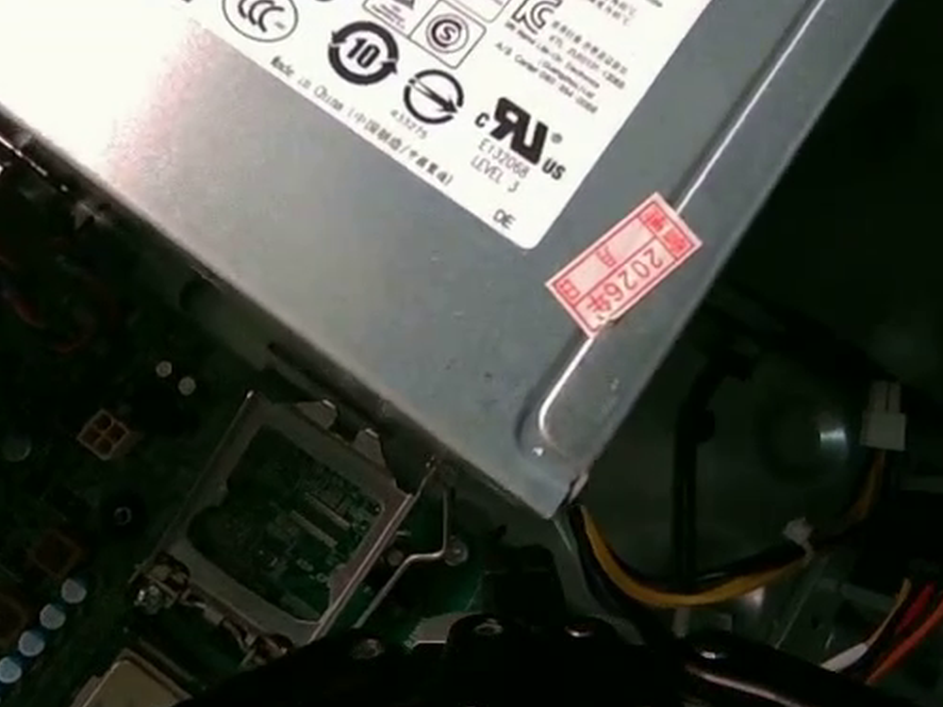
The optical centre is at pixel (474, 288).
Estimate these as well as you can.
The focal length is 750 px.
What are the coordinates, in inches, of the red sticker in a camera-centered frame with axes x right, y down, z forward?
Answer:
(0.7, -0.2, 2.9)
